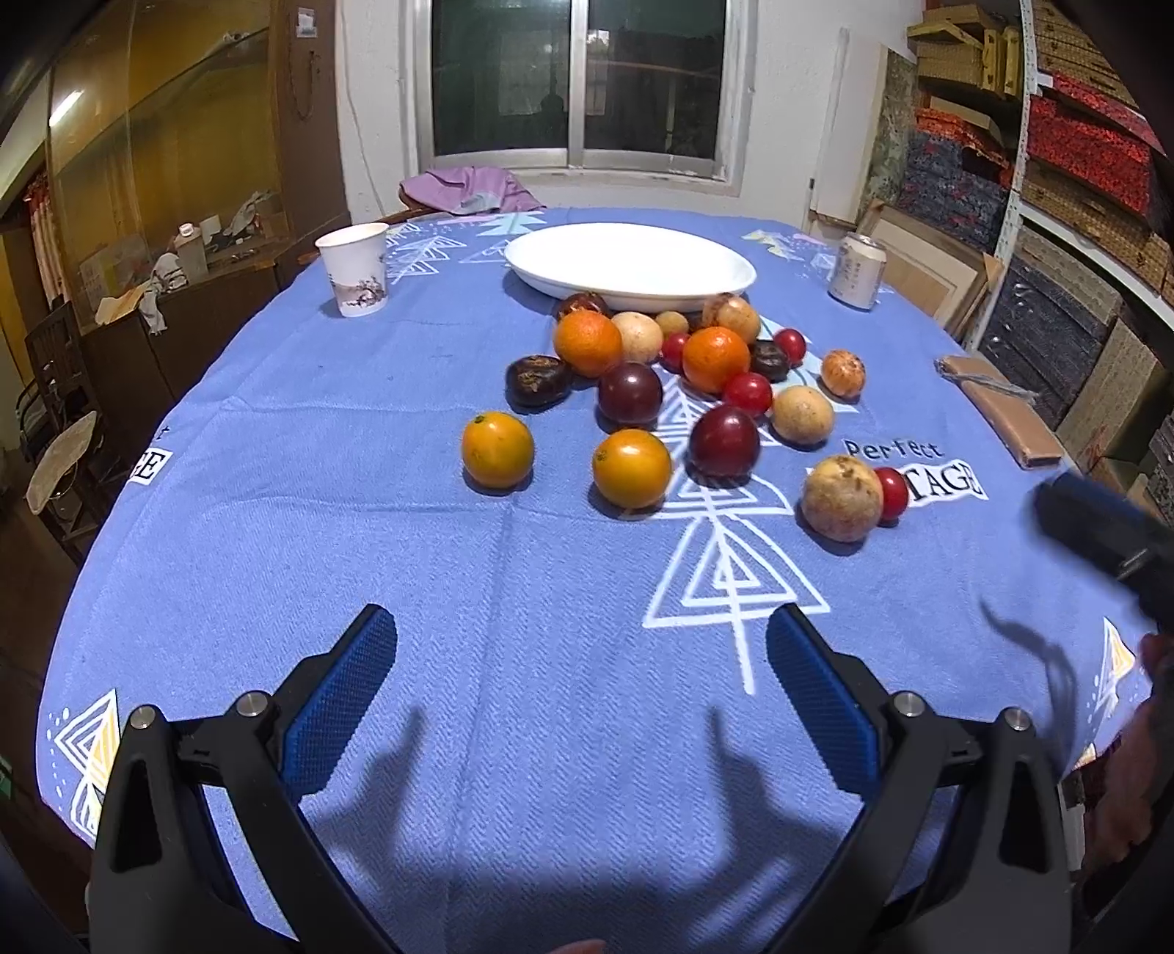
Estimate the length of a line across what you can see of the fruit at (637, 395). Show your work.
Actual size ~ 3.8 cm
Edges: (597, 395), (663, 395)
Apparent size = 663 - 597 = 66 px
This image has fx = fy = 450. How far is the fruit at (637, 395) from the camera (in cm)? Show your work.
Depth = focal length * actual size / apparent size = 450 * 3.8 / 66 = 25.9 cm
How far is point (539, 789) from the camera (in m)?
0.127
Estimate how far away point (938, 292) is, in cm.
95.2
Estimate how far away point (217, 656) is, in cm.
14.6
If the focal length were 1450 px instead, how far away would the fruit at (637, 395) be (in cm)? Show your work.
Depth = focal length * actual size / apparent size = 1450 * 3.8 / 66 = 83.5 cm
